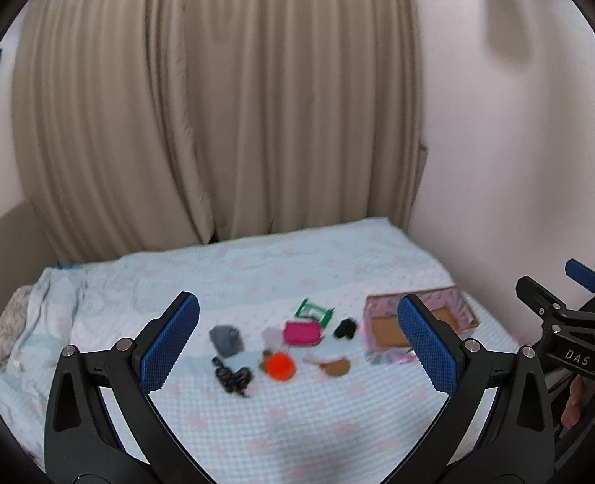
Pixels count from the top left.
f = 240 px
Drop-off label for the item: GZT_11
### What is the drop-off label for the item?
The drop-off label is GZT_11.

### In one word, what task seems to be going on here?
Tidying

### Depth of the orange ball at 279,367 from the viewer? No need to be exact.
517 mm

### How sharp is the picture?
The picture is rather soft, with the small items on the bed lacking fine detail.

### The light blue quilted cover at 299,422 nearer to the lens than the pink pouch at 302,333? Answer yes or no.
yes

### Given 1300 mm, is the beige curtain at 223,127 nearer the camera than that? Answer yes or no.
yes

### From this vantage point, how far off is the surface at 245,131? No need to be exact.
828 mm

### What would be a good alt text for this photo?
A two-jawed gripper with blue pads faces a bed scattered with small items and an open box, with beige curtains behind.

